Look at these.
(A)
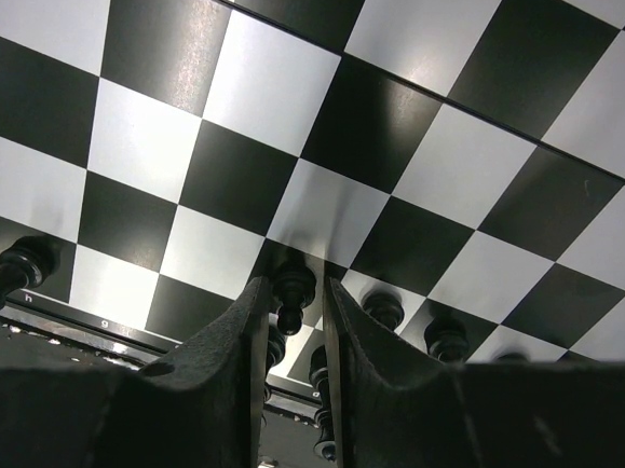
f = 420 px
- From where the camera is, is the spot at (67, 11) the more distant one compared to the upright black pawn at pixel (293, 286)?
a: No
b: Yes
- a
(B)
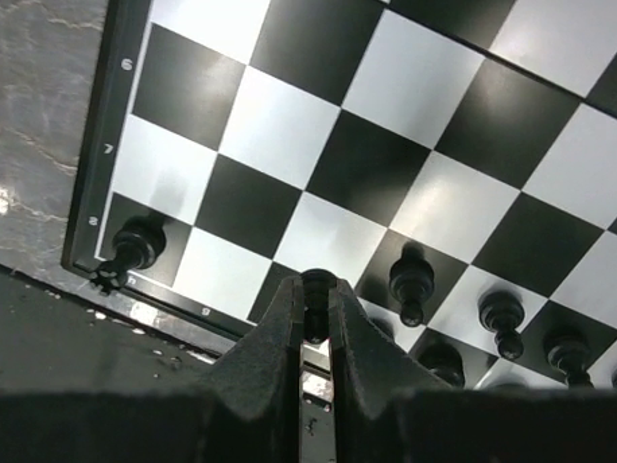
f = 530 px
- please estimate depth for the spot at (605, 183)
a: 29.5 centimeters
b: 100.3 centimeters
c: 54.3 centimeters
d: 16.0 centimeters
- d
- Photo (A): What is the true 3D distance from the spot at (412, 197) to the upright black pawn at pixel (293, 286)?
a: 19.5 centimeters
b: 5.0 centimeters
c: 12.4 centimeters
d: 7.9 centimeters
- b
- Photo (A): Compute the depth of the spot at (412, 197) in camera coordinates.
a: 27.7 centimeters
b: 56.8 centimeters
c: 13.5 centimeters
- c
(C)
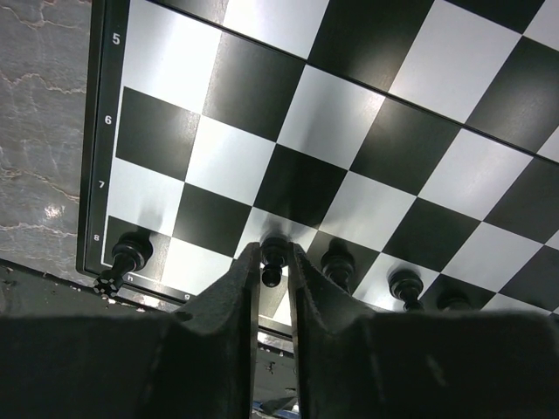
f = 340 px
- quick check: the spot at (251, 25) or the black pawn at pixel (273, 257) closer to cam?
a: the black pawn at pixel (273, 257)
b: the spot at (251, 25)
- b
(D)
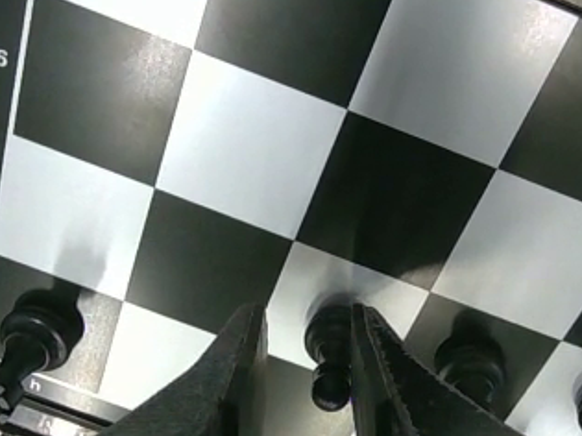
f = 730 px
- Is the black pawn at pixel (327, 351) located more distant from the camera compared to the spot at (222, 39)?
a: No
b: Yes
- b
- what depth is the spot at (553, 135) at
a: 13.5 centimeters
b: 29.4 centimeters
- a
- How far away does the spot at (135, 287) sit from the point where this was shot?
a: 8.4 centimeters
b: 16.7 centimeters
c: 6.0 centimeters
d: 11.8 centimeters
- b
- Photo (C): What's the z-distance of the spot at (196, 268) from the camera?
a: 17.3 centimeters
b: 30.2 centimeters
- a
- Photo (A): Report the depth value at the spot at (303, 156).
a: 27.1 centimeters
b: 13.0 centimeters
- b
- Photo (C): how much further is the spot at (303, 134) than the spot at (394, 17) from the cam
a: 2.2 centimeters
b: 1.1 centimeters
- a
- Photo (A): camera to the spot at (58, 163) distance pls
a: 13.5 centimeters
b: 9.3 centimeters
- a
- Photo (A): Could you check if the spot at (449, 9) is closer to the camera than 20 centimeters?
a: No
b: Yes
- b
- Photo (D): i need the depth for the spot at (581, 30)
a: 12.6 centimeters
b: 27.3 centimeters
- a
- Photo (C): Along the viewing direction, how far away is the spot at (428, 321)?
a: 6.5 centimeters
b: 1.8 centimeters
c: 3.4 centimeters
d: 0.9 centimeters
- c
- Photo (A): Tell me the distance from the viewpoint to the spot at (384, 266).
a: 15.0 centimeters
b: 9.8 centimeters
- a
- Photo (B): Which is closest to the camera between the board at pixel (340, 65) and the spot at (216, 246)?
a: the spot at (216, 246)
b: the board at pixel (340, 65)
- b
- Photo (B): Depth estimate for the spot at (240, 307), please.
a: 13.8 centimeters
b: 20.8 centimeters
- b
